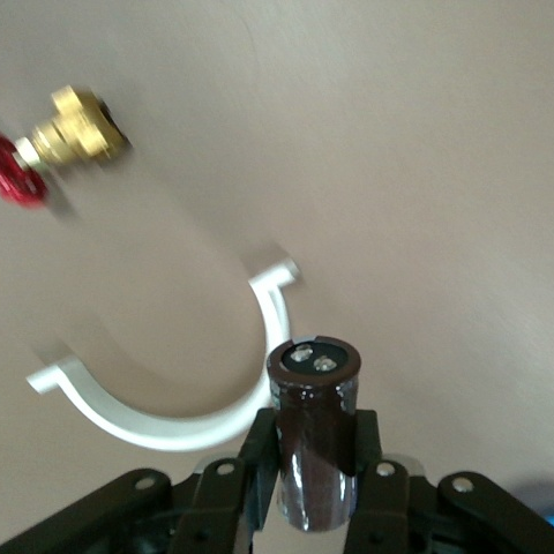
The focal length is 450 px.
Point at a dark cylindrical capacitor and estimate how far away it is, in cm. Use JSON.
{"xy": [313, 372], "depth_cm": 14.0}
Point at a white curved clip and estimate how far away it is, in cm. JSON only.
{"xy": [144, 429], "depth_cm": 31.5}
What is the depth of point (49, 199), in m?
0.295
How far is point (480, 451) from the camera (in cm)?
32.9
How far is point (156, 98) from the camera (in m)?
0.276
